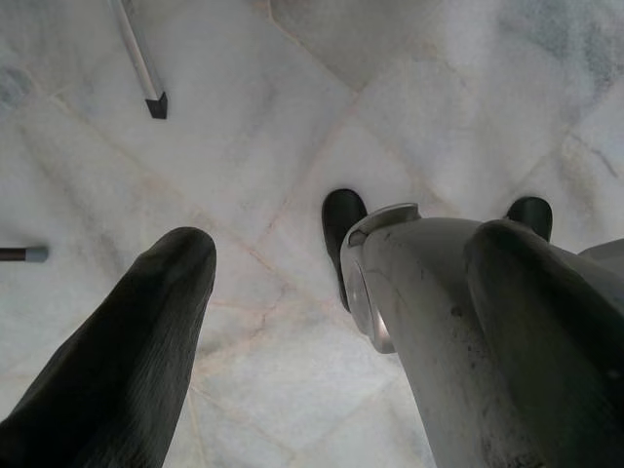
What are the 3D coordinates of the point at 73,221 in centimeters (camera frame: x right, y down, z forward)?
(-36.5, -2.1, 59.1)

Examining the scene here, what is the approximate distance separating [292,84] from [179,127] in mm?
177

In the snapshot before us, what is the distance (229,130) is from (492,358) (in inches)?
21.20

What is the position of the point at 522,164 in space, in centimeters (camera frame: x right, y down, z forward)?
(31.3, -10.7, 57.6)

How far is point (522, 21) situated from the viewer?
1.797ft

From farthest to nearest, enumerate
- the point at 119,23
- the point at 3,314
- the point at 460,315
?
the point at 3,314 → the point at 119,23 → the point at 460,315

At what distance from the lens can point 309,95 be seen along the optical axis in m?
0.56

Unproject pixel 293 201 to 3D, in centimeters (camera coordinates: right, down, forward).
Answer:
(-2.7, -5.1, 58.5)

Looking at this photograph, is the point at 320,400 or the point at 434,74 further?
the point at 320,400

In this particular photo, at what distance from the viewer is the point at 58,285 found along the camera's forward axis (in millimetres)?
604

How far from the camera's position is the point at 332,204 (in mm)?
577

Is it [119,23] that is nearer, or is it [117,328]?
[117,328]

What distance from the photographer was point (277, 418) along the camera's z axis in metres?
0.63

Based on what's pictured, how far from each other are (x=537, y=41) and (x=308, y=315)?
0.52 m

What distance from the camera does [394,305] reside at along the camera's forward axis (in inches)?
7.00

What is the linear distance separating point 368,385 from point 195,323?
590 millimetres

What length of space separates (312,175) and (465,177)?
228mm

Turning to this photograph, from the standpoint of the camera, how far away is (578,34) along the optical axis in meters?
0.55

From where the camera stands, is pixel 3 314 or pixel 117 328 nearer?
pixel 117 328

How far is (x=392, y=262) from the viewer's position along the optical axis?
0.19m

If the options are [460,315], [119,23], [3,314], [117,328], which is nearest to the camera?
[117,328]

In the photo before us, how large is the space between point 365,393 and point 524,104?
1.653ft

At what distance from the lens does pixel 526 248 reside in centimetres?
8.2
